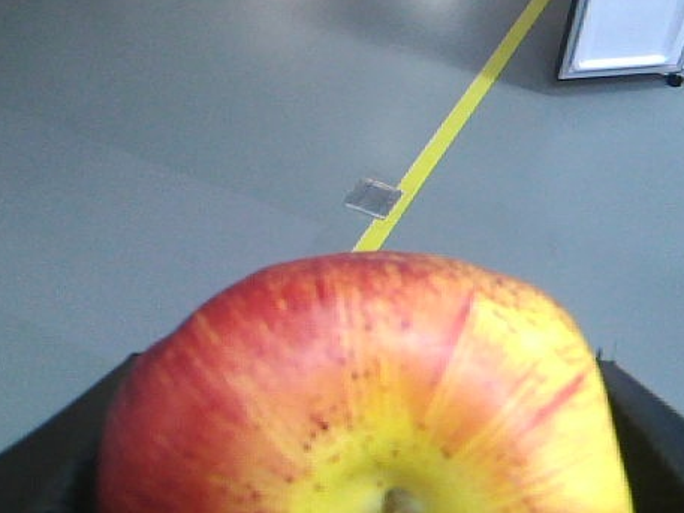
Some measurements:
Can you tell me whether pixel (x=316, y=208) or pixel (x=29, y=373) is closer to the camera?
(1) pixel (x=316, y=208)
(2) pixel (x=29, y=373)
Answer: 2
How far off is pixel (x=303, y=111) from whoever took this picture?
(1) 87 centimetres
(2) 136 centimetres
(3) 56 centimetres
(4) 212 centimetres
Answer: 4
When you look at this photo, can you tell me which of the two, pixel (x=60, y=193) or pixel (x=449, y=260), is positioned farther away from the camera that took it?
(1) pixel (x=60, y=193)
(2) pixel (x=449, y=260)
Answer: 1
what depth is pixel (x=334, y=154) at
(1) 108 centimetres
(2) 198 centimetres
(3) 365 centimetres
(4) 59 centimetres
Answer: 2
What's the camera depth reading for pixel (x=196, y=80)?
(1) 364 centimetres
(2) 223 centimetres
Answer: 2
